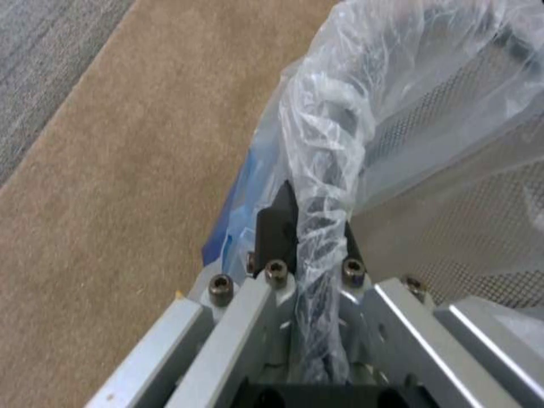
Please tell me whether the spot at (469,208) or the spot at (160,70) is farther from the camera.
spot at (160,70)
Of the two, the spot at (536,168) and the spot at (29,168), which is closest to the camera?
spot at (536,168)
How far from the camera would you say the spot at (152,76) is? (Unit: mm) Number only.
502
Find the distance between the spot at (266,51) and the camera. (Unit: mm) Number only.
577
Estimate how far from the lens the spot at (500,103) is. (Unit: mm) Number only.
161
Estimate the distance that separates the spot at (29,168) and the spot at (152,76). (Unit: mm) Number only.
219
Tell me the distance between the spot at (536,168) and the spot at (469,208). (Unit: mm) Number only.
41
